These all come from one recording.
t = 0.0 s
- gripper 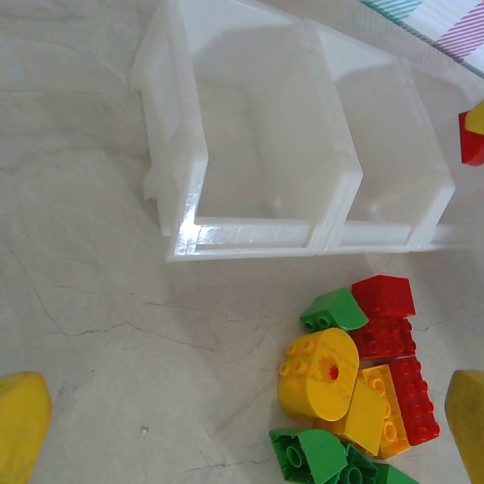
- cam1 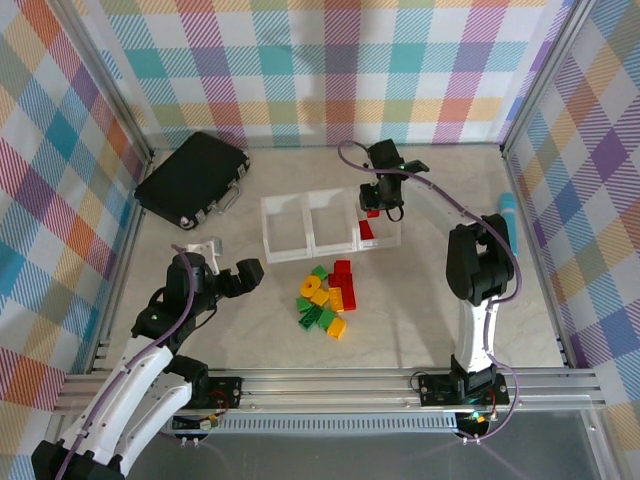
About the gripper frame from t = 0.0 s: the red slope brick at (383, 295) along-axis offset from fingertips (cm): 20.0
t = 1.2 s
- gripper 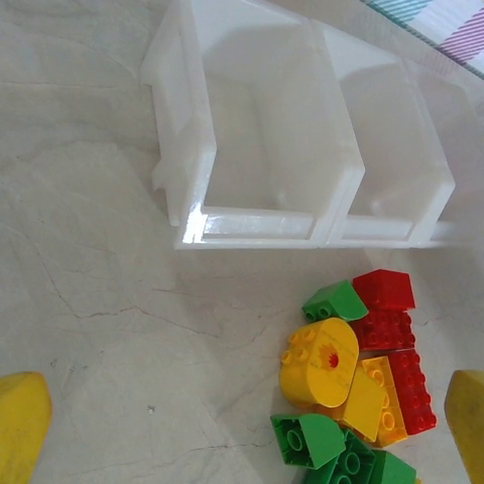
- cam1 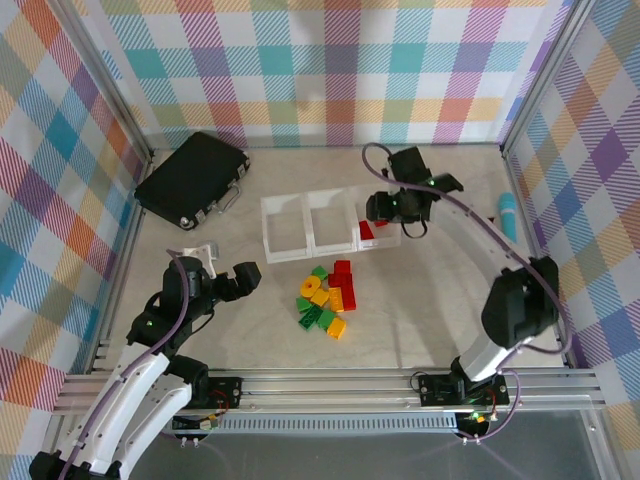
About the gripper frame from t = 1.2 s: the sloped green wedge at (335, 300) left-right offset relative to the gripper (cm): right: 6.8
